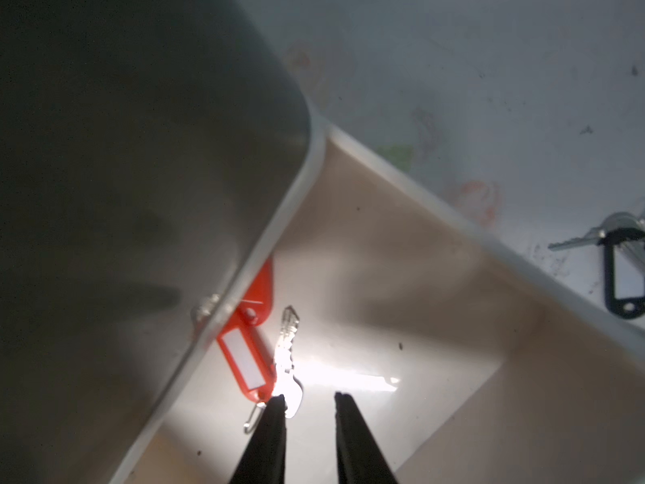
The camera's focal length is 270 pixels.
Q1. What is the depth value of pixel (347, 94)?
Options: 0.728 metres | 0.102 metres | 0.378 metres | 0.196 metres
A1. 0.196 metres

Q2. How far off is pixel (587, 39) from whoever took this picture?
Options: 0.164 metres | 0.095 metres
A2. 0.164 metres

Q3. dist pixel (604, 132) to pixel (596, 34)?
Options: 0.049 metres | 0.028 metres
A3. 0.049 metres

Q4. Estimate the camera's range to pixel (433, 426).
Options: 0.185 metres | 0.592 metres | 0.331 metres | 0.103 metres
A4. 0.185 metres

